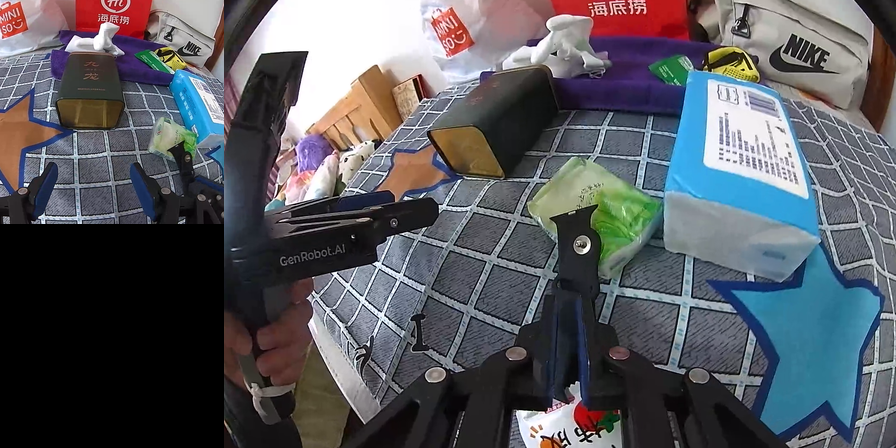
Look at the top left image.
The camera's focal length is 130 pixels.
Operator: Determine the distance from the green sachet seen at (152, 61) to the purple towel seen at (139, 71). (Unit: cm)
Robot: 10.8 centimeters
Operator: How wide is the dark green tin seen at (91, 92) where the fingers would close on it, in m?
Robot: 0.074 meters
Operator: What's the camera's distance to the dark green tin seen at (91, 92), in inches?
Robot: 5.6 inches
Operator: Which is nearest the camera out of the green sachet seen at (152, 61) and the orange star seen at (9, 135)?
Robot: the orange star
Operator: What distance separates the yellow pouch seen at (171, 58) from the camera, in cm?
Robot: 30.1 centimeters
